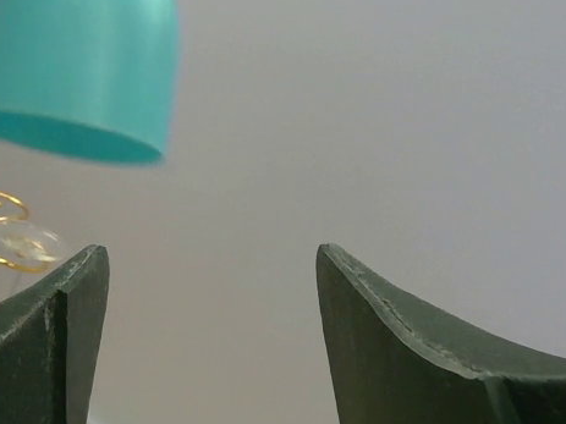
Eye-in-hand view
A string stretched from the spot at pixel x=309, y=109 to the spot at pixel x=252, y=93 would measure 78 mm.
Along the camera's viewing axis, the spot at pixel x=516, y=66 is 650 mm out.
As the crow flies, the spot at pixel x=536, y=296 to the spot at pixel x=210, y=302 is 406 mm.
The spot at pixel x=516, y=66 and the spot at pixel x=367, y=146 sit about 191 mm from each other.
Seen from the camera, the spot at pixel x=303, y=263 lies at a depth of 710 mm.
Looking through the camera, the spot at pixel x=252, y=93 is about 695 mm away.
